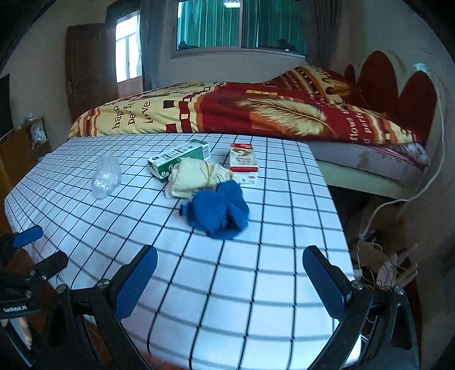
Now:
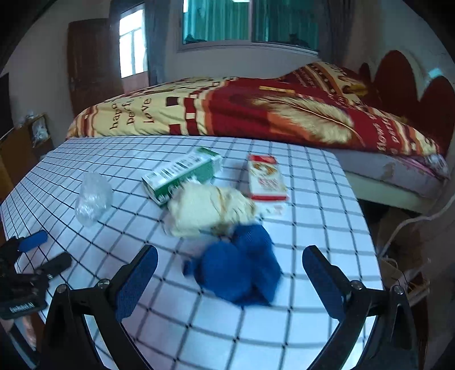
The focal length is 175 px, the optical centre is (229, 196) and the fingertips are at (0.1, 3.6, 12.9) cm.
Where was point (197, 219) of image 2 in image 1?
[190, 182]
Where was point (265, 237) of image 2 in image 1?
[238, 188]
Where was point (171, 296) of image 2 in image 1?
[168, 237]
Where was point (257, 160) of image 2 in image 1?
[237, 146]
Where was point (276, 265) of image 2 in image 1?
[246, 205]
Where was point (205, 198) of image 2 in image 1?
[196, 166]
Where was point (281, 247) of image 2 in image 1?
[253, 204]
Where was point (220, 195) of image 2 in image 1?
[207, 166]
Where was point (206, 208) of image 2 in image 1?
[196, 173]
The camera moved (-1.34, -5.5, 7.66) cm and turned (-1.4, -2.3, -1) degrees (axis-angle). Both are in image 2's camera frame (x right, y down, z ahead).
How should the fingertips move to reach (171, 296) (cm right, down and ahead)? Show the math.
In image 1: (168, 237)
Lens distortion: too large to triangulate
Estimated depth ≈ 15.2 cm
Right of the camera ≈ -6.0 cm
Down from the camera ≈ 10.4 cm
Offset = (right, down, depth) - fingertips = (-6.0, 10.4, 15.2) - (0.1, 3.6, 12.9) = (-6.1, 6.8, 2.3) cm
Between the fingers? no
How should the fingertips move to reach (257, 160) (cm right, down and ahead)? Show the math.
In image 1: (237, 146)
Lens distortion: small
Corrected for the turn = (237, 146) rotated by (1.4, 2.3, 1) degrees = (245, 141)
Parallax in y = 141 - 160 = -19 px
Pixels from centre = 141 - 196 = -55 px
Depth = (focal length × move down - pixels from centre × move ahead) / parallax = (175 × (-5.5) - (-55) × 7.66) / (-19) = (-962.5 - (-421.3)) / (-19) = -541.2 / (-19) = 28.5 cm
Right of the camera ≈ 4.7 cm
Down from the camera ≈ -6.0 cm
Offset = (right, down, depth) - fingertips = (4.7, -6.0, 28.5) - (0.1, 3.6, 12.9) = (4.6, -9.6, 15.6) cm
Between the fingers? no
